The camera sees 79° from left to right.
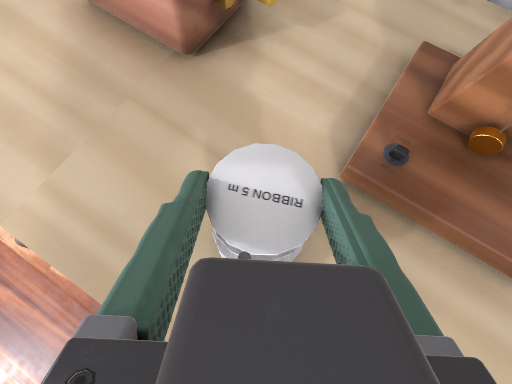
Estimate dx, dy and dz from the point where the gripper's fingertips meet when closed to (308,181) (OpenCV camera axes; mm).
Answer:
(22, -3, -9)

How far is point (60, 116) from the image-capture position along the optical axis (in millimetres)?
293

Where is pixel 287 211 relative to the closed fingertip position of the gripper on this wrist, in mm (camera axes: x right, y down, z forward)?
(11, 11, -16)

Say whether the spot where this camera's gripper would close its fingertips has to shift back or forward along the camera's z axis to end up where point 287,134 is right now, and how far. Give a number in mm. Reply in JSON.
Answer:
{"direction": "forward", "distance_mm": 127}

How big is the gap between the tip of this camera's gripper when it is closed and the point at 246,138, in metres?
0.133

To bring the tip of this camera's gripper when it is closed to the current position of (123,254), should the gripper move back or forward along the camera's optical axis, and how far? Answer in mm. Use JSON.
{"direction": "forward", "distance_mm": 82}

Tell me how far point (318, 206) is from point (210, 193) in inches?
2.13

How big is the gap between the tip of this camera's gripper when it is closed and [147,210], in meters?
0.136

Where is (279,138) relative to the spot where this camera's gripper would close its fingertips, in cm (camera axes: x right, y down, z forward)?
(1.8, -4.8, 12.5)

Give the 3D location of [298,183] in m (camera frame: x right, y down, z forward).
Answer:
(0.022, -0.004, 0.159)

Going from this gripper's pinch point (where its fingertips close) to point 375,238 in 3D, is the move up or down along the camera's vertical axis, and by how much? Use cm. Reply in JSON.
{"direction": "down", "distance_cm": 1.9}

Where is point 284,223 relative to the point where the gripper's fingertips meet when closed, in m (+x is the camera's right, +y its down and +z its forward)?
(0.009, 0.017, -0.018)

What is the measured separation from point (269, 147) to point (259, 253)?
0.056 metres

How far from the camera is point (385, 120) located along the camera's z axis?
0.275 m

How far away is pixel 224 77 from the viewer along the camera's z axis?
12.45 inches

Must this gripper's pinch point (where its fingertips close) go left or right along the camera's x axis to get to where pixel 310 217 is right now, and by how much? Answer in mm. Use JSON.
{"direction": "right", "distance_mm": 22}

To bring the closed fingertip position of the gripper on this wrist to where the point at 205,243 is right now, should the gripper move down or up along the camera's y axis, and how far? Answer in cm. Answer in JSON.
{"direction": "down", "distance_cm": 4.4}

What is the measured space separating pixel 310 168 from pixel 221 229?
0.055 m

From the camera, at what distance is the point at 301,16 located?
35.0cm

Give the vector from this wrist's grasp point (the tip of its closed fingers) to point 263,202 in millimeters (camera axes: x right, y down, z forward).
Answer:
(-1, 7, -14)
